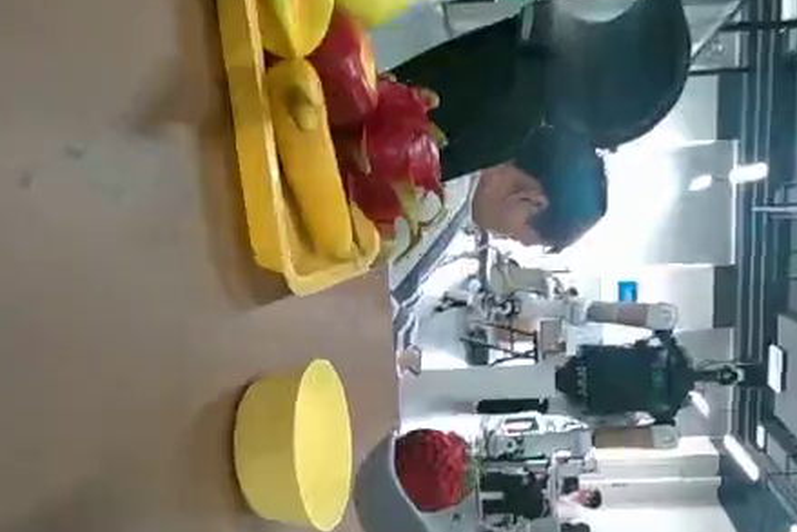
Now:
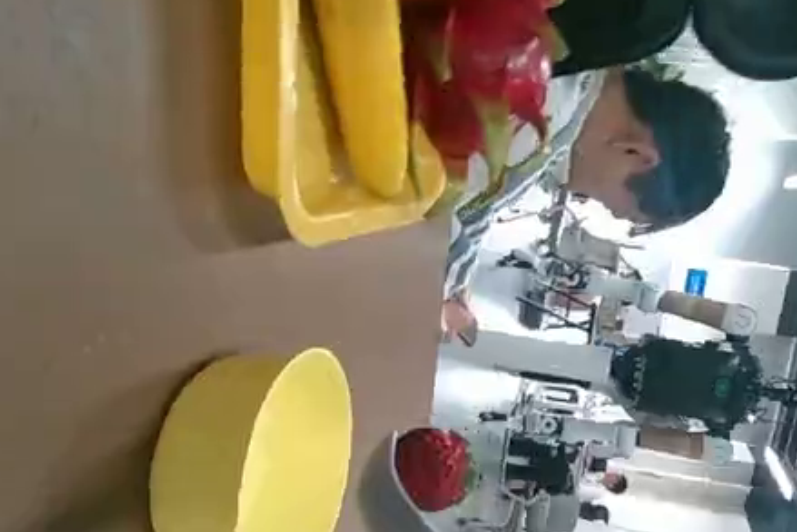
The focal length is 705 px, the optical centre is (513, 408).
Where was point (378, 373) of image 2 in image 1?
[355, 391]
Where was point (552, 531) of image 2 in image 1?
out of view
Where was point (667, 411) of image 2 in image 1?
[614, 410]
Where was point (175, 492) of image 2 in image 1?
[253, 457]
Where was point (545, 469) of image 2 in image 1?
[520, 498]
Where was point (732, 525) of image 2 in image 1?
[710, 517]
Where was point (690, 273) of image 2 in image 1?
[621, 285]
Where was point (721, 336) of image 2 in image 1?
[649, 334]
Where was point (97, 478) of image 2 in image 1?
[207, 451]
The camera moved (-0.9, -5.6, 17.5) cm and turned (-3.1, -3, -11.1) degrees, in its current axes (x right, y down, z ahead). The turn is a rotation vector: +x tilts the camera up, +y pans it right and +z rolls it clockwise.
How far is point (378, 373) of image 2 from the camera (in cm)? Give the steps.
Match in image 1: (355, 391)
Lens distortion: small
Corrected for the turn = (355, 391) rotated by (3.1, 3, 11.1) degrees = (402, 327)
Disparity in y = 327 - 373 = -46 px
Pixels from centre = 327 - 408 = -81 px
Depth = (focal length × move down - pixels from centre × move ahead) / disparity = (705 × (-5.6) - (-81) × 17.5) / (-46) = (-3948 - (-1417.5)) / (-46) = -2530.5 / (-46) = 55.0 cm
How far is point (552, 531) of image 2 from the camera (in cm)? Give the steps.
Match in image 1: out of view, so can't triangulate
Depth by eye ≈ 598.1 cm
